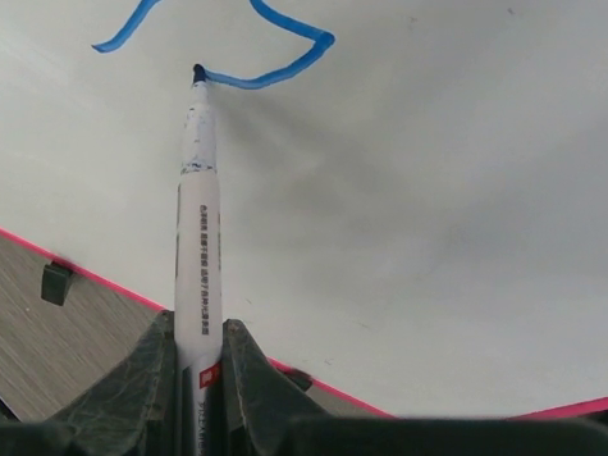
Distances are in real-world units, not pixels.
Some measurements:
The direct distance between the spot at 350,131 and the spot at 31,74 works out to 0.104 metres.
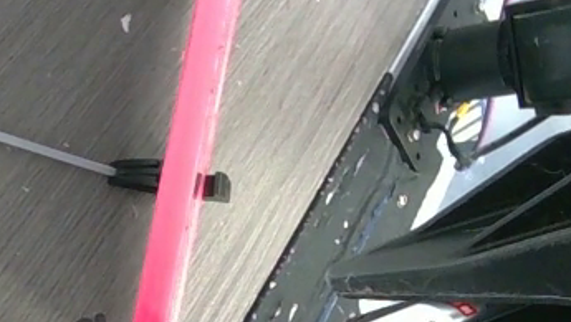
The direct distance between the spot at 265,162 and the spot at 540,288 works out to 0.334 metres.
